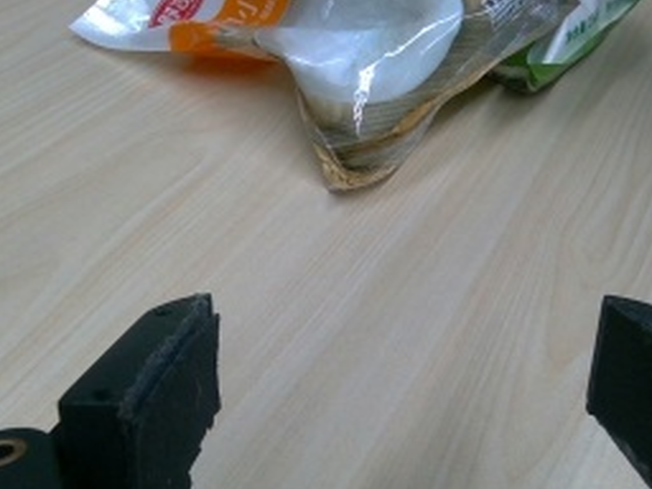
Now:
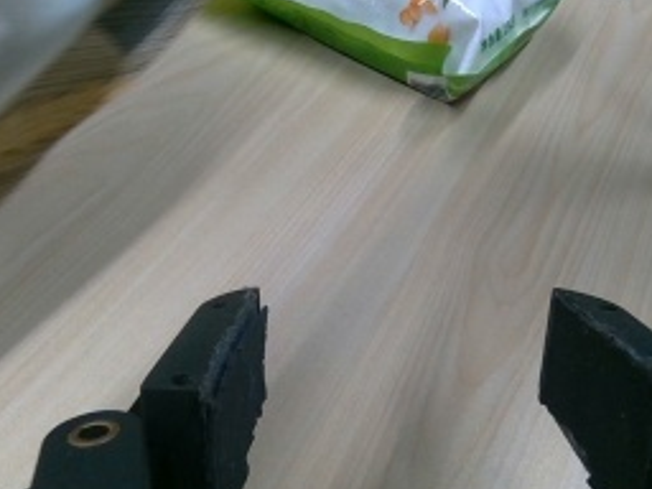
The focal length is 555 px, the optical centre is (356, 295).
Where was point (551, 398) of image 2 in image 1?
on the gripper
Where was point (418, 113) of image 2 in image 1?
[500, 103]
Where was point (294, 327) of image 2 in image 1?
[386, 299]
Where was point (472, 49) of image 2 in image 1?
[558, 39]
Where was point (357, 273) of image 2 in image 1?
[445, 252]
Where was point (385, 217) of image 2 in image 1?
[471, 200]
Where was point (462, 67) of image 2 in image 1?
[547, 57]
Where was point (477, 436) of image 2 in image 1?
[568, 410]
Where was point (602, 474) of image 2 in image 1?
on the gripper
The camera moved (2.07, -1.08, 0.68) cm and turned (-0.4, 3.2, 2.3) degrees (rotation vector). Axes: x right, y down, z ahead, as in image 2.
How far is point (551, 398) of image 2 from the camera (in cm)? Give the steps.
In image 1: it moves with the camera, so can't triangulate
Depth ≈ 10.9 cm
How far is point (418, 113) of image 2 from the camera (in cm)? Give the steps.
In image 1: (500, 103)
Lens distortion: small
Corrected for the turn = (500, 103) rotated by (0.4, -3.2, -2.3) degrees = (460, 96)
Shift in x = 460 - 418 = 42 px
Pixels from centre = 460 - 356 = 104 px
Depth = (focal length · move right - pixels from centre · move ahead) / shift = (555 · 2.07 - 104 · 0.68) / 42 = (1148.85 - 70.72) / 42 = 1078.13 / 42 = 25.7 cm
